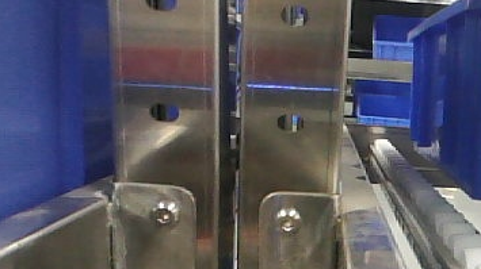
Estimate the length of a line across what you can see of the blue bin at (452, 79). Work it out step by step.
Physical span ≈ 16.8 cm
Opposite edges: (444, 168), (460, 0)
Apparent span = √((460 - 444)² + (168 - 0)²) = 169 px
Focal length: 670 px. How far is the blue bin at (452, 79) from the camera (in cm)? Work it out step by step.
Depth = focal length · physical span / apparent span = 670 · 16.8 / 169 = 66.6 cm
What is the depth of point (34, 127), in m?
0.34
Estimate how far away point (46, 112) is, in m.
0.35
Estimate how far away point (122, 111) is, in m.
0.28
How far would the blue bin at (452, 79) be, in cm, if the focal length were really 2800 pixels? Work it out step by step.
Depth = focal length · physical span / apparent span = 2800 · 16.8 / 169 = 278.3 cm
